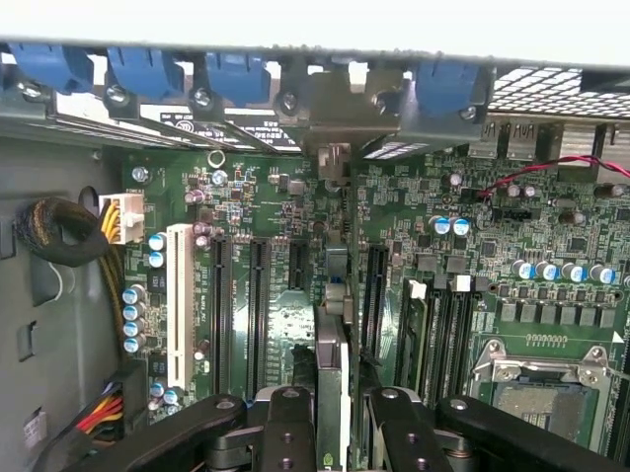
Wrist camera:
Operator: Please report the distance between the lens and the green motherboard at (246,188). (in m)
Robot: 0.201
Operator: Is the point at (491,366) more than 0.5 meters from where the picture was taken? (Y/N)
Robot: N.
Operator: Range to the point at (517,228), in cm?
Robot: 20.1
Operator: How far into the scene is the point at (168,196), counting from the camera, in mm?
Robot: 203
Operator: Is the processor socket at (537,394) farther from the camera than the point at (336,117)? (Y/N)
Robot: Y.
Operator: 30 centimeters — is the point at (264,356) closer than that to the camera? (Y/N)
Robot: Y.
